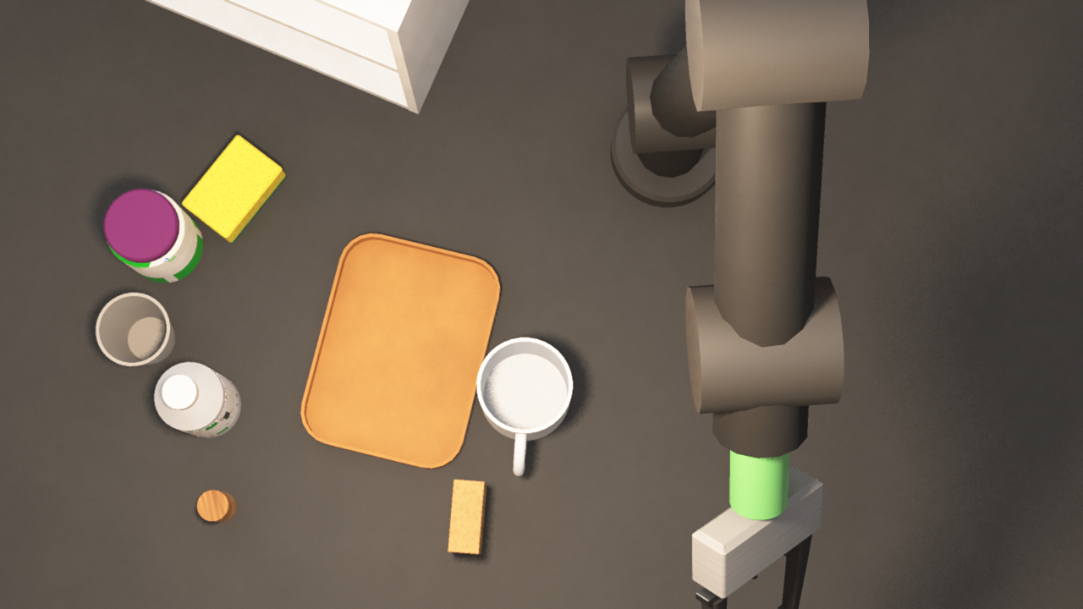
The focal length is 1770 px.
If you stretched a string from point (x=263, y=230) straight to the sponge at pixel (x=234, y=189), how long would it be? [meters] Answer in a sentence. The direct distance between point (x=263, y=230) and the sponge at pixel (x=234, y=189) works out to 0.05 m.
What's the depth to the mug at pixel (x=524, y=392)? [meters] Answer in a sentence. Measured from the camera, the mug at pixel (x=524, y=392) is 1.70 m away.
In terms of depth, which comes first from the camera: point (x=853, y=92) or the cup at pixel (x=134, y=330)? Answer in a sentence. Point (x=853, y=92) and the cup at pixel (x=134, y=330) differ in depth, and the closer of them is point (x=853, y=92).
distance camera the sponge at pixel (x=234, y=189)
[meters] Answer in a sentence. Along the camera's viewing axis, the sponge at pixel (x=234, y=189) is 1.69 m out.
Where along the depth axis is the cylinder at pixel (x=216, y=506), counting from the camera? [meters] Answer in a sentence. The camera is separated from the cylinder at pixel (x=216, y=506) by 1.64 m.
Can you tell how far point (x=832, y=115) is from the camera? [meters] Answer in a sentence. By my estimate, point (x=832, y=115) is 1.74 m from the camera.
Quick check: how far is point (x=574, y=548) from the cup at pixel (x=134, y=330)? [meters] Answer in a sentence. The real-world distance between point (x=574, y=548) and the cup at pixel (x=134, y=330) is approximately 0.47 m.
